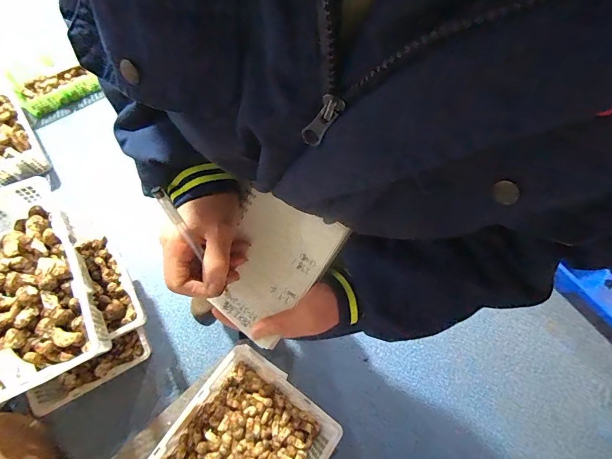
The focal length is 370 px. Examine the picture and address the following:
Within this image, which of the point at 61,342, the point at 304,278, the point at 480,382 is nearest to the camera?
the point at 304,278

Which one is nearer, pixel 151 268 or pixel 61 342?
pixel 61 342

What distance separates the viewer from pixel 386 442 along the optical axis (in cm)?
120.0

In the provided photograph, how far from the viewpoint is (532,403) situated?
132.2cm

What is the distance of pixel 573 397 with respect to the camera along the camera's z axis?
1331 millimetres

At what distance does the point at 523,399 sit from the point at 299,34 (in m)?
1.532

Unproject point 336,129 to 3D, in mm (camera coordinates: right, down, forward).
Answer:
(14, -48, 180)

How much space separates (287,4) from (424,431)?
1377 millimetres

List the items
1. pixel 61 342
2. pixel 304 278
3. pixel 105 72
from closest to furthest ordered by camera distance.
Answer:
pixel 105 72 < pixel 304 278 < pixel 61 342

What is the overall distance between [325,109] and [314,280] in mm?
213

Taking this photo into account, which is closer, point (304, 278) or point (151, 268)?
point (304, 278)

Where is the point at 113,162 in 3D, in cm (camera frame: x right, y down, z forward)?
(-79.0, -27.5, 143.6)

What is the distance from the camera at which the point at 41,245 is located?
2.807 feet

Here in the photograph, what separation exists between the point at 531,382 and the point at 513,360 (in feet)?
0.285

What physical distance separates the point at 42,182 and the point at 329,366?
1.007 metres

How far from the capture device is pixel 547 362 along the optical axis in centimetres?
137.6

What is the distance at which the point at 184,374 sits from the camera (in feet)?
3.870

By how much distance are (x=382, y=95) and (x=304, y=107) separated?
0.131ft

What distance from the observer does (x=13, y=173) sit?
1197 millimetres

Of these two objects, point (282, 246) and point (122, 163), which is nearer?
point (282, 246)

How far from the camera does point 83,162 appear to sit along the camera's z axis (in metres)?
1.377

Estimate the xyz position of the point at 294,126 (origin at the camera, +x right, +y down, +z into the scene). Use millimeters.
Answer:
(-7, -53, 189)

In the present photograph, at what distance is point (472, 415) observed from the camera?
1.287 m
